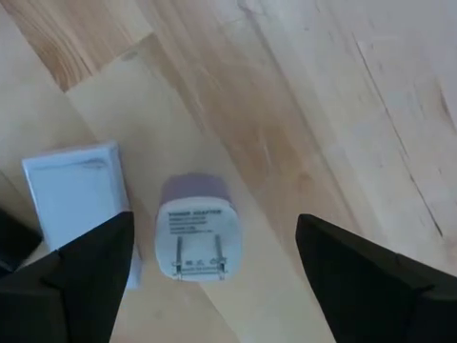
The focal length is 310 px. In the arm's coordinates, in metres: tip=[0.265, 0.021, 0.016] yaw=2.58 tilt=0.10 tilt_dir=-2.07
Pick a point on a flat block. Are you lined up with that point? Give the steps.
Flat block: at (80, 195)
Spot straight below the gripper: (218, 226)
Gap right in the image ≈ -0.053 m
Gap up in the image ≈ 0.007 m
Image right, in the arm's axes = (cos(yaw), sin(yaw)) = (cos(2.58), sin(2.58)) = (-0.846, 0.533)
Image up, in the arm's axes = (-sin(yaw), cos(yaw)) = (-0.533, -0.846)
Move = gap right × image right + gap up × image up = -0.053 × (-0.846, 0.533) + 0.007 × (-0.533, -0.846) = (0.041, -0.034) m
Goal = tip + move = (0.265, 0.021) + (0.041, -0.034) = (0.306, -0.013) m
Distance to move = √(0.041² + (-0.034)²) = 0.053 m
Lined up (within 0.02 m)? 0.053 ≥ 0.02, so no
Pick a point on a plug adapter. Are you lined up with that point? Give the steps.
Plug adapter: at (196, 239)
Spot straight below the gripper: (218, 226)
Gap right in the image ≈ -0.008 m
Gap up in the image ≈ -0.003 m
Image right, in the arm's axes = (cos(yaw), sin(yaw)) = (cos(2.58), sin(2.58)) = (-0.846, 0.533)
Image up, in the arm's axes = (-sin(yaw), cos(yaw)) = (-0.533, -0.846)
Move = gap right × image right + gap up × image up = -0.008 × (-0.846, 0.533) + (-0.003) × (-0.533, -0.846) = (0.008, -0.002) m
Goal = tip + move = (0.265, 0.021) + (0.008, -0.002) = (0.273, 0.019) m
Distance to move = √(0.008² + (-0.002)²) = 0.008 m
Lined up (within 0.02 m)? 0.008 < 0.02, so yes
